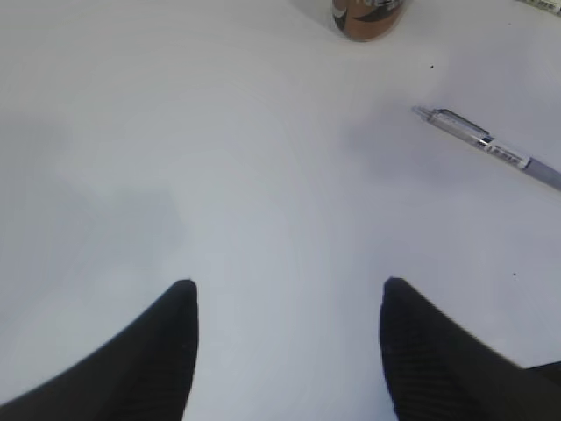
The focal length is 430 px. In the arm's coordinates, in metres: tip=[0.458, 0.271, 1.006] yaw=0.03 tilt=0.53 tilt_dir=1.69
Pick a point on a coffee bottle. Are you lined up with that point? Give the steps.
Coffee bottle: pixel (363, 19)
Spot straight below the gripper: (299, 280)
Error right in the image ≈ 0.049 m
Error up in the image ≈ 0.200 m
Image right, in the arm's axes = (cos(yaw), sin(yaw)) = (cos(0.03), sin(0.03)) = (1.000, 0.030)
Image up, in the arm's axes = (-sin(yaw), cos(yaw)) = (-0.030, 1.000)
Move = error right × image right + error up × image up = 0.049 × (1.000, 0.030) + 0.200 × (-0.030, 1.000) = (0.043, 0.201) m
Target = tip + move = (0.458, 0.271) + (0.043, 0.201) = (0.501, 0.472) m
Distance to move = √(0.043² + 0.201²) = 0.206 m
Lined up (within 0.02 m)? 0.206 ≥ 0.02, so no
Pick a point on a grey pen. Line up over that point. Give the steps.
Grey pen: pixel (447, 120)
Spot straight below the gripper: (299, 280)
Error right in the image ≈ 0.118 m
Error up in the image ≈ 0.128 m
Image right, in the arm's axes = (cos(yaw), sin(yaw)) = (cos(0.03), sin(0.03)) = (1.000, 0.030)
Image up, in the arm's axes = (-sin(yaw), cos(yaw)) = (-0.030, 1.000)
Move = error right × image right + error up × image up = 0.118 × (1.000, 0.030) + 0.128 × (-0.030, 1.000) = (0.114, 0.132) m
Target = tip + move = (0.458, 0.271) + (0.114, 0.132) = (0.572, 0.403) m
Distance to move = √(0.114² + 0.132²) = 0.174 m
Lined up before the move (within 0.02 m)? 0.174 ≥ 0.02, so no
